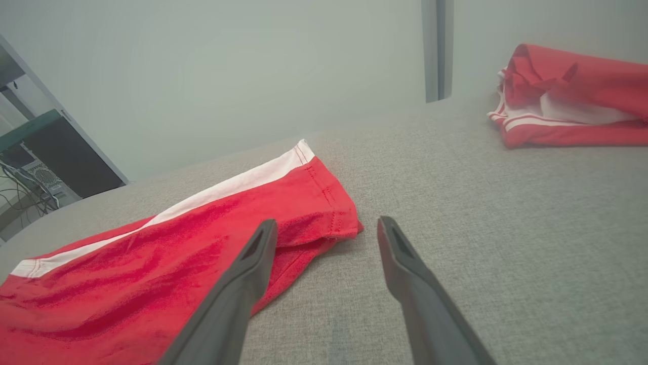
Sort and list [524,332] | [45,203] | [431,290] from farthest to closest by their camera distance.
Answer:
[45,203], [524,332], [431,290]

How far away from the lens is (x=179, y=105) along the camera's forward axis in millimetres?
661

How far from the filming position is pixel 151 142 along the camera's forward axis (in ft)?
2.405

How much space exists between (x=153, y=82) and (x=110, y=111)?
175 mm

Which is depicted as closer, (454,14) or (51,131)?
(454,14)

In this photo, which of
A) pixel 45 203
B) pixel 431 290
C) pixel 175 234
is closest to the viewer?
pixel 431 290

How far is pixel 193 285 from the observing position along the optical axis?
0.567ft

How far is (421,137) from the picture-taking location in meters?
0.272

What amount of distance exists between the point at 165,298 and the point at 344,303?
125 millimetres

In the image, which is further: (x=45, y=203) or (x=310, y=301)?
(x=45, y=203)

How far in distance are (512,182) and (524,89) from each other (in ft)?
0.392

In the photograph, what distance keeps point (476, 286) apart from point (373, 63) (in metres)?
0.577

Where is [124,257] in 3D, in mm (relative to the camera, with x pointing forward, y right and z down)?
(221, -180, 49)

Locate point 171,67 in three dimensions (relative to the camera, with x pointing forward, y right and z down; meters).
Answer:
(0.600, -0.374, -0.331)

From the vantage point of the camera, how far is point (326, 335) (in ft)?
0.491

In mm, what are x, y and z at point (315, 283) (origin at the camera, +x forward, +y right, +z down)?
(177, -6, 57)

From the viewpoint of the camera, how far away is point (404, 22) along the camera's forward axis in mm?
528

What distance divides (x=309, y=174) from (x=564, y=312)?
0.690 ft

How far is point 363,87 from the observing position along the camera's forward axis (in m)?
0.616

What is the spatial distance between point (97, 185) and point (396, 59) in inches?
55.99

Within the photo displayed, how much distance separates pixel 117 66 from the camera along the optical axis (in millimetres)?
598

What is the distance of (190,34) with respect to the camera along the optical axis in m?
0.552
